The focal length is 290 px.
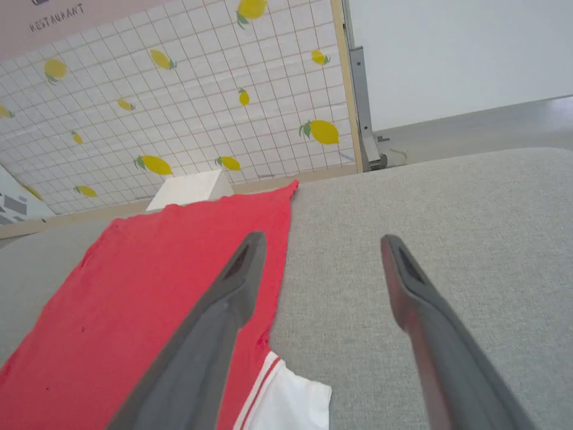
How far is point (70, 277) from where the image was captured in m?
0.442

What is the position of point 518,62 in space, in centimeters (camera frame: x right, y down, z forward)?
(75.3, -49.7, 87.0)

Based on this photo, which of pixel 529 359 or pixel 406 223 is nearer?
pixel 529 359

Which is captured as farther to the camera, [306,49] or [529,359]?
[306,49]

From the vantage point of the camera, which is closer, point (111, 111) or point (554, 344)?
point (554, 344)

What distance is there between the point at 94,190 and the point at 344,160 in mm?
952

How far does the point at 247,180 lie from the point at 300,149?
0.235 meters

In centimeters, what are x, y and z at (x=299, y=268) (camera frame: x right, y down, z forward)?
(1.6, 6.0, 33.3)

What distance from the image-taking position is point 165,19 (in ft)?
2.459

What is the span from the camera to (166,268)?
398 millimetres

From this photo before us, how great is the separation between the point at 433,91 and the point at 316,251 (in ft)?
2.973

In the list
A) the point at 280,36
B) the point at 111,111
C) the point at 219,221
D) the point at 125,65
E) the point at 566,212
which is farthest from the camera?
the point at 111,111

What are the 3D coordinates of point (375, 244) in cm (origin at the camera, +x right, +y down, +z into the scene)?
(10.2, 3.4, 32.8)

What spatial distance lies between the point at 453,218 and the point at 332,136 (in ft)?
2.107

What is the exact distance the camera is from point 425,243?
311 millimetres

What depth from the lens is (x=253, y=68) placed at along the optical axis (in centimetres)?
80.7

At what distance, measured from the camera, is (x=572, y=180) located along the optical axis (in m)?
0.329

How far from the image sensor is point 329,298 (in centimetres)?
29.3

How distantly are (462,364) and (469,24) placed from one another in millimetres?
1101

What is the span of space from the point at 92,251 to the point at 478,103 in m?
1.184

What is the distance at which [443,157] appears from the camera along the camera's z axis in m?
0.958

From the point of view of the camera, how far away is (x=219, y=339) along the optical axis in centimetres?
7.1

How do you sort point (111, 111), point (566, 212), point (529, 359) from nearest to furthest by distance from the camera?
point (529, 359) < point (566, 212) < point (111, 111)
